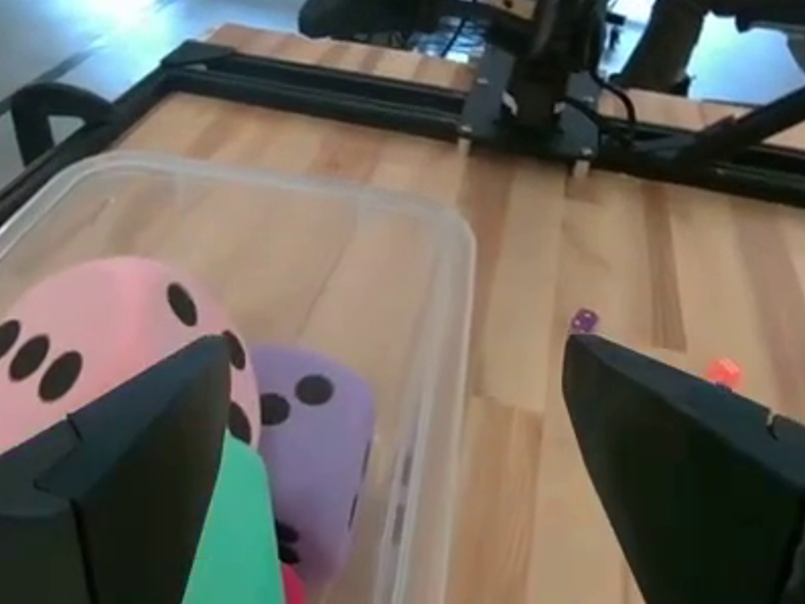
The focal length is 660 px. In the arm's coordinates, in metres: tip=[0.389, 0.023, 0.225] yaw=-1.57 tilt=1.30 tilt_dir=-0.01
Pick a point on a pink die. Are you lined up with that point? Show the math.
Pink die: pixel (114, 313)
Where the gripper would land, going straight down: below the image
Gap right in the image ≈ -0.083 m
Gap up in the image ≈ 0.081 m
Image right, in the arm's axes = (cos(yaw), sin(yaw)) = (cos(-1.57), sin(-1.57)) = (0.001, -1.000)
Image up, in the arm's axes = (-sin(yaw), cos(yaw)) = (1.000, 0.001)
Move = gap right × image right + gap up × image up = -0.083 × (0.001, -1.000) + 0.081 × (1.000, 0.001) = (0.081, 0.083) m
Target = tip + move = (0.389, 0.023) + (0.081, 0.083) = (0.470, 0.106) m
Distance to move = √(0.081² + 0.083²) = 0.116 m
Lined up (within 0.02 m)? 0.116 ≥ 0.02, so no
